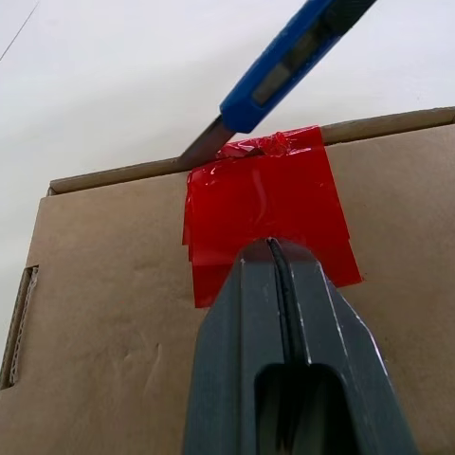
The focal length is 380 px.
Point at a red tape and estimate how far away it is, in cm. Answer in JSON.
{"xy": [278, 193], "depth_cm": 11.5}
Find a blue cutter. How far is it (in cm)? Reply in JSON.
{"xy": [252, 94], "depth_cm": 11.5}
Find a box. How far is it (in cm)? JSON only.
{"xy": [448, 236], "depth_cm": 10.6}
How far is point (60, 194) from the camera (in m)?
0.129
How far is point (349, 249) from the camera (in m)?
0.106
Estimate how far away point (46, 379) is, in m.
0.094
